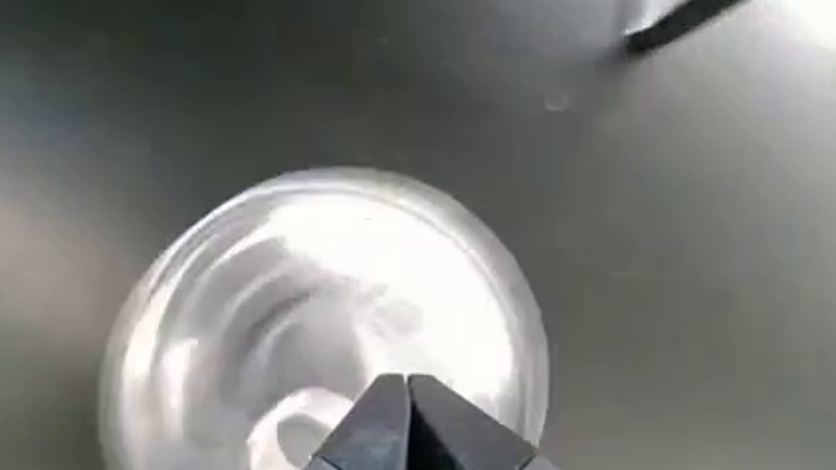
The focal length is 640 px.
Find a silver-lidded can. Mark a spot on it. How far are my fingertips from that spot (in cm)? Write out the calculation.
Where the fingertips would meet: at (413, 399), depth ≈ 10.9 cm
Silver-lidded can: at (337, 282), depth ≈ 13.6 cm
Forward = object depth − fingertip depth = 13.6 − 10.9 = 2.7 cm
Right of the fingertips ≈ -1.3 cm
Down from the fingertips ≈ -2.0 cm
Straight-line distance = √(forward² + right² + down²) = √(2.7² + (-1.3)² + (-2.0)²) = 3.6 cm
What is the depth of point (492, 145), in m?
0.17
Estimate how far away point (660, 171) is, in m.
0.18
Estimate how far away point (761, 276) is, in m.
0.19
